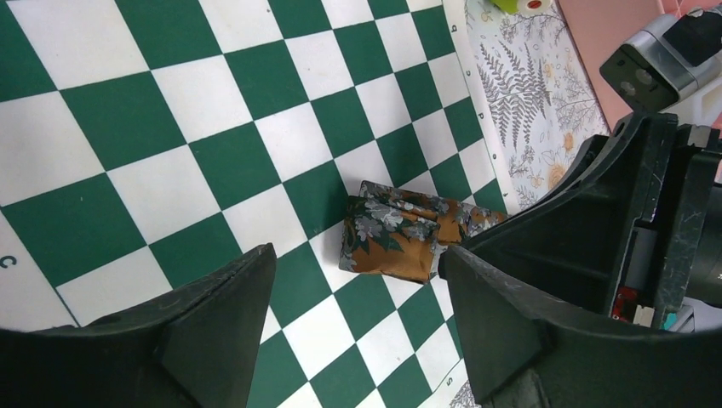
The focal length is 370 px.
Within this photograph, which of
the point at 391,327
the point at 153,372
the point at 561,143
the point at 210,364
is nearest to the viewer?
the point at 153,372

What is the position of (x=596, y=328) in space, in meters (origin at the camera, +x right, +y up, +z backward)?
(0.043, -0.022, -0.066)

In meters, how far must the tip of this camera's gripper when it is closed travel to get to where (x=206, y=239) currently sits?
0.084

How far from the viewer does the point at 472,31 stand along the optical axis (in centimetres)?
31.2

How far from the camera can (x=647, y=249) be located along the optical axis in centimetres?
16.5

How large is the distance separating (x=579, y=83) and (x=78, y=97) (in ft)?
1.537

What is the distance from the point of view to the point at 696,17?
0.566ft

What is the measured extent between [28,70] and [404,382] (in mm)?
266

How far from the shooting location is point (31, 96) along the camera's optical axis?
0.147 meters

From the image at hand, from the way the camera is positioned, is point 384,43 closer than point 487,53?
Yes

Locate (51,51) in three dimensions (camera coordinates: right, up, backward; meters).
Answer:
(-0.130, 0.066, -0.151)

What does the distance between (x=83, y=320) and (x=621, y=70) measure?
0.296 metres

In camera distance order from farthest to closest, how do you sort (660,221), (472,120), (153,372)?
(472,120) → (660,221) → (153,372)

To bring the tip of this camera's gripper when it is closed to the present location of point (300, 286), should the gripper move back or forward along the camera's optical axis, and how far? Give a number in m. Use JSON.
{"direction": "forward", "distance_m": 0.064}

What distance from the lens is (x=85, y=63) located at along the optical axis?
0.518 ft

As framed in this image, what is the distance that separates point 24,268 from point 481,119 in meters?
0.307

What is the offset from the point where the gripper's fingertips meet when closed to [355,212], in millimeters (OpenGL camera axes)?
(-2, 16, -58)

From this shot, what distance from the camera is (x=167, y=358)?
0.070m

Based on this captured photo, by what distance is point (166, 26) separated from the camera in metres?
0.176

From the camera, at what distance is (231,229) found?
0.192 meters

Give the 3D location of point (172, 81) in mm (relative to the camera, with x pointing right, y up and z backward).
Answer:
(-93, 62, -177)

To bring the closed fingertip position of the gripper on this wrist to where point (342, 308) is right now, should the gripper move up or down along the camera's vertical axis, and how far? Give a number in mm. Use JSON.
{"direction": "down", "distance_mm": 45}

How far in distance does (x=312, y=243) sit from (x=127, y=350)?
6.29 inches

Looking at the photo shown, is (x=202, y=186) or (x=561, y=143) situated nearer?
(x=202, y=186)

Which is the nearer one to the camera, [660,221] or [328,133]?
[660,221]

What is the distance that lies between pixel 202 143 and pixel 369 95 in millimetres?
113

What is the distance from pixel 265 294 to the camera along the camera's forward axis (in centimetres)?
13.9
